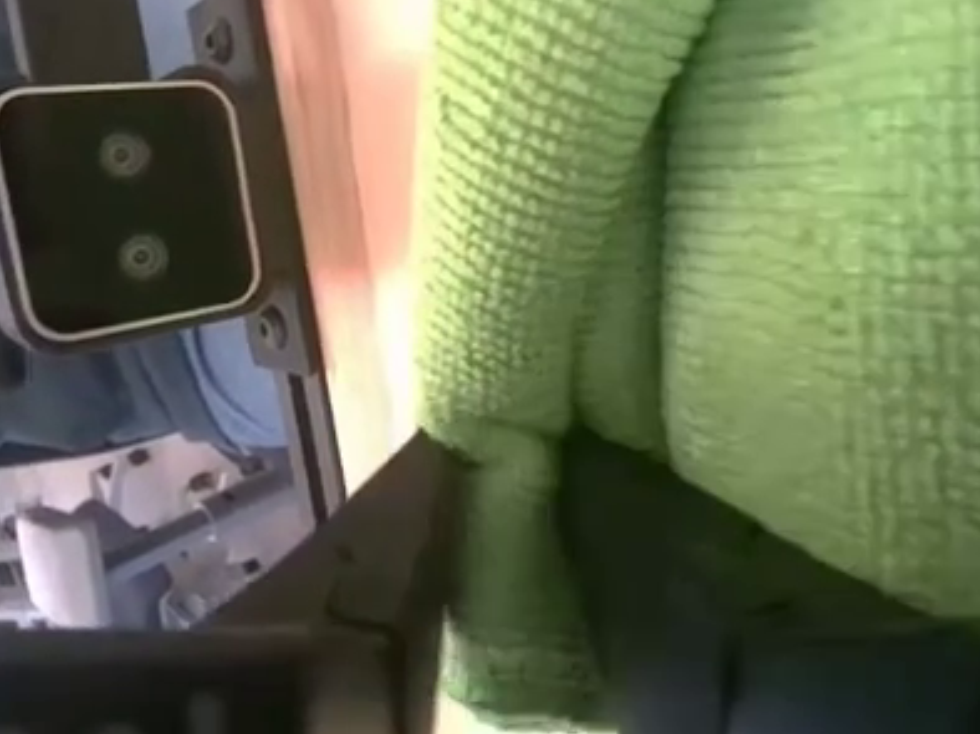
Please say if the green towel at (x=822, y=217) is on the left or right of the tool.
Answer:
right
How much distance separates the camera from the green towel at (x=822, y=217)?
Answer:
about 73 mm
